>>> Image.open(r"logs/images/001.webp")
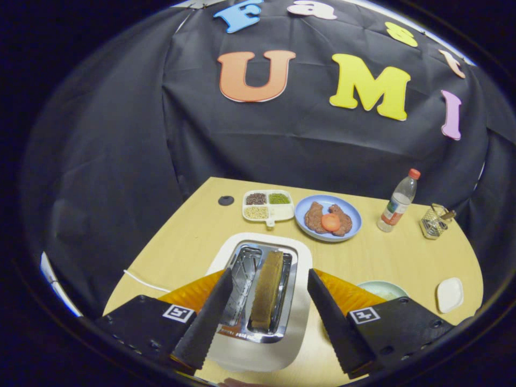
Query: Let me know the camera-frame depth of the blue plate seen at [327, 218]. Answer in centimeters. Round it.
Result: 47cm
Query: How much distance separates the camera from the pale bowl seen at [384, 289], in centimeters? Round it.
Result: 24cm
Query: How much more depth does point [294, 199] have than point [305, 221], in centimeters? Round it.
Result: 11cm
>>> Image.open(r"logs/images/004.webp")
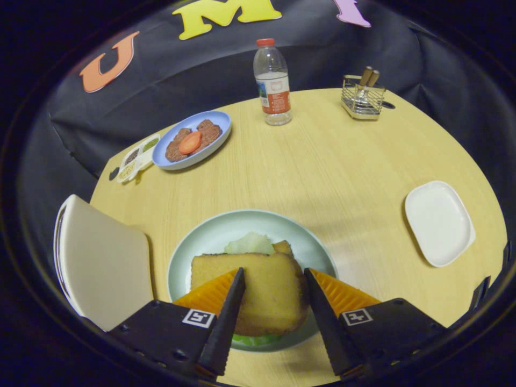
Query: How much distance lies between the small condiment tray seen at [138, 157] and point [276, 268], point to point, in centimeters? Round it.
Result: 50cm
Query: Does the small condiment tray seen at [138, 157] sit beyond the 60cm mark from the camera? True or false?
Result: False
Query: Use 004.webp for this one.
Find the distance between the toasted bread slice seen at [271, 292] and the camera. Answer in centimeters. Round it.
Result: 11cm
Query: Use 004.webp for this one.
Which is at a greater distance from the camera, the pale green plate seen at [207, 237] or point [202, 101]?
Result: Point [202, 101]
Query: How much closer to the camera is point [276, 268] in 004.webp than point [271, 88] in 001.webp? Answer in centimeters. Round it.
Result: 44cm
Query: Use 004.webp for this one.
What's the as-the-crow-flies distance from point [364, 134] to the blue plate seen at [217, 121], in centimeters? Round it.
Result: 35cm
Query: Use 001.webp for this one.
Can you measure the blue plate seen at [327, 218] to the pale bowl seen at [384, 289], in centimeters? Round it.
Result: 29cm
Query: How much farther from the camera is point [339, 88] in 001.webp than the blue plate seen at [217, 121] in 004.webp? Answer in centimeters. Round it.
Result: 11cm
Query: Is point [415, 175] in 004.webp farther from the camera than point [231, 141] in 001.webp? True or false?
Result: False
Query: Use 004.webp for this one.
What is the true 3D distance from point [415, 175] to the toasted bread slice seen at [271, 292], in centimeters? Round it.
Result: 31cm
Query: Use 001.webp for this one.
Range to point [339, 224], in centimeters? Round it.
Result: 44cm
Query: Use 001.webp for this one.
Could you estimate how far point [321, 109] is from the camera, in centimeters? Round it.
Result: 59cm
